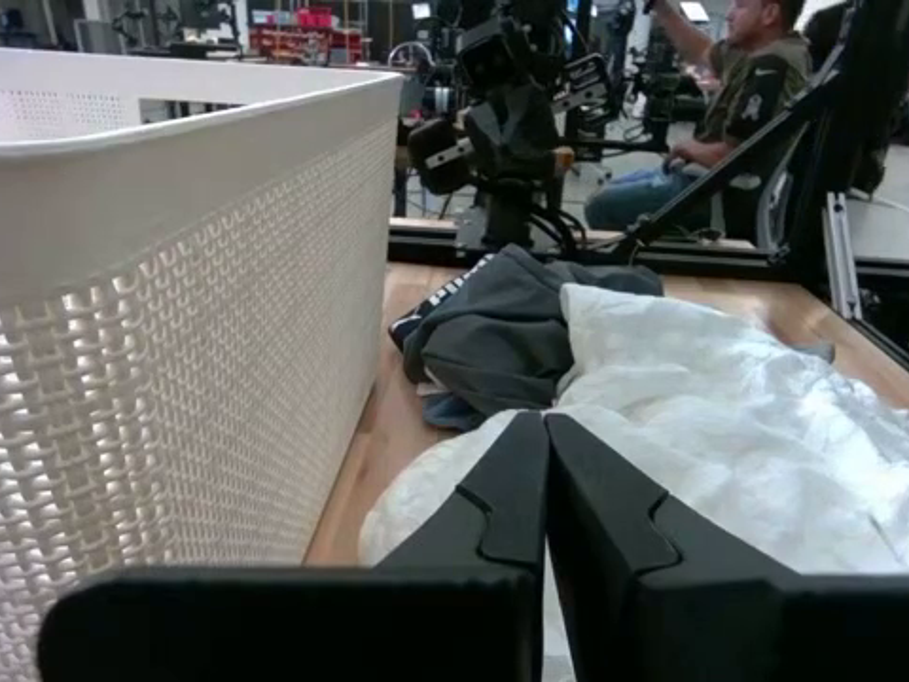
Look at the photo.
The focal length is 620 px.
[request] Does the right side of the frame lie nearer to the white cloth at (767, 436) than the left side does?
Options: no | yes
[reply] yes
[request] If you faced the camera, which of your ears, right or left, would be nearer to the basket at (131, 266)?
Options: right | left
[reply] right
